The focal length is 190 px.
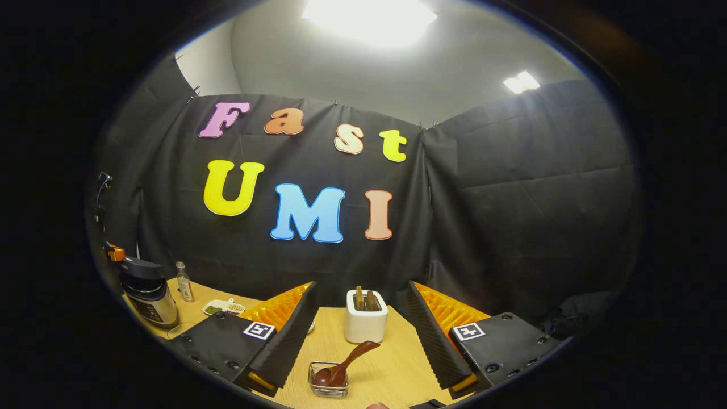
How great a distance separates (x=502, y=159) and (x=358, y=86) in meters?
1.746

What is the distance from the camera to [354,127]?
46.42 inches

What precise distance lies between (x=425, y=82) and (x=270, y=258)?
2241mm

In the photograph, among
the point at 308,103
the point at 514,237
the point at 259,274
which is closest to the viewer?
the point at 514,237

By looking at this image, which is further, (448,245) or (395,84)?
(395,84)

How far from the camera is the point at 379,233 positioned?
3.487ft

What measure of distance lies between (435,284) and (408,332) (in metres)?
0.469

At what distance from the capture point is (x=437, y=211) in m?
1.106

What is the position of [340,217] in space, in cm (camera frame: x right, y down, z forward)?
(-13.3, 5.9, 100.0)

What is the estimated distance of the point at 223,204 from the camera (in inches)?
28.63

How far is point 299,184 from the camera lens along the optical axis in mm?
943

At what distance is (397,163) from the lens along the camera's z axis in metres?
1.246

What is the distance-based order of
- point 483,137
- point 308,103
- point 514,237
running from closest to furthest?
point 514,237, point 483,137, point 308,103

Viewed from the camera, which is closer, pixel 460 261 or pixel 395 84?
pixel 460 261

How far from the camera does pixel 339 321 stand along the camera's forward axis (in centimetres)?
60.1

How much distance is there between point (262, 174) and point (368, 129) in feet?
2.684

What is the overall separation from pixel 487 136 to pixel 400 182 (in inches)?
27.14

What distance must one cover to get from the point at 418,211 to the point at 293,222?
763mm

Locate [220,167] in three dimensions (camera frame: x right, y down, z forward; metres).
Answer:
(-0.790, -0.255, 0.739)

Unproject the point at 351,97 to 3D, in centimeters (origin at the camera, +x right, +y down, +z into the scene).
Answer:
(-14.7, -143.6, 173.6)

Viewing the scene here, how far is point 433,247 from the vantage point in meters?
1.056

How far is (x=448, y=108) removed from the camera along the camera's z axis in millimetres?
1563

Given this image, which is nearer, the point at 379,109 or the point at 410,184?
the point at 410,184
